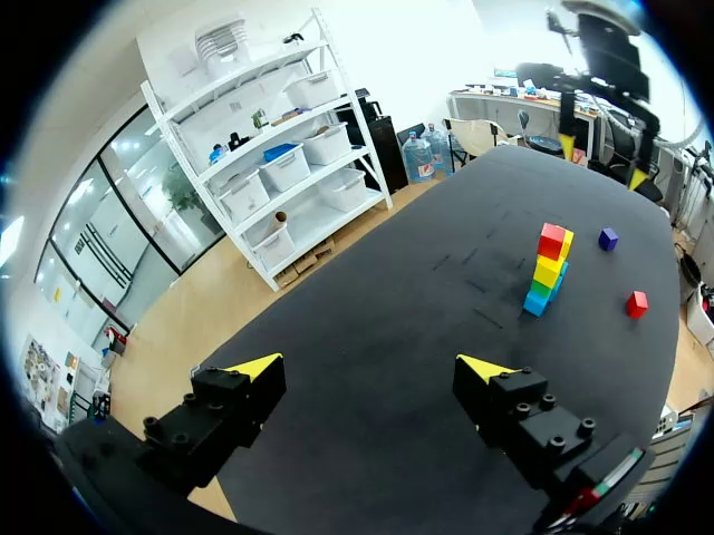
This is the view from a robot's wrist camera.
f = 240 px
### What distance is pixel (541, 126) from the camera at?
1.812 metres

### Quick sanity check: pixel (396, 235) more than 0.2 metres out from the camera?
yes

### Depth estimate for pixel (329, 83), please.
1.089 metres

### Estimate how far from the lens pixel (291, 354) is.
0.354 metres

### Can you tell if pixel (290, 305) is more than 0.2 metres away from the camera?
yes

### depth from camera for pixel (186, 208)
2.187 metres

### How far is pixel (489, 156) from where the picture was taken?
0.622 metres

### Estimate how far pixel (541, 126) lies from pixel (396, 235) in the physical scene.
2.947 metres

